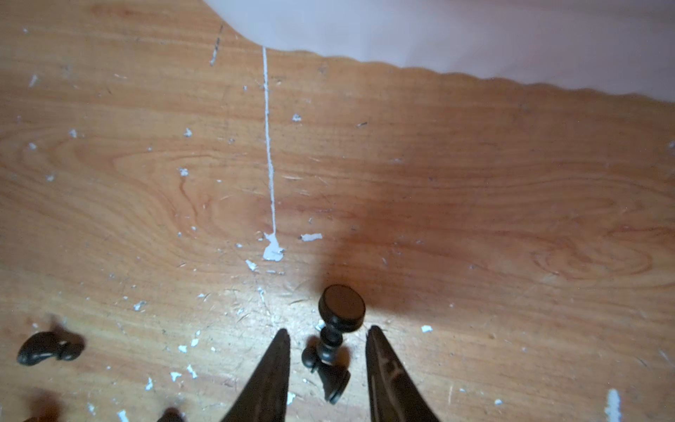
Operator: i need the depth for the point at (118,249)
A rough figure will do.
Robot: about 130mm
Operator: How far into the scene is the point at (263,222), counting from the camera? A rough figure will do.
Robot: about 118mm
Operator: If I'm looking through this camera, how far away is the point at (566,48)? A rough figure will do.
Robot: about 96mm
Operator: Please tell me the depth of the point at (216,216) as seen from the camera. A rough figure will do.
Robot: about 121mm
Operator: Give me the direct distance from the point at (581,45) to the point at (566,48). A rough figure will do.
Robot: about 6mm
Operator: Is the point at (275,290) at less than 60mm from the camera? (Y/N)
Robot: N
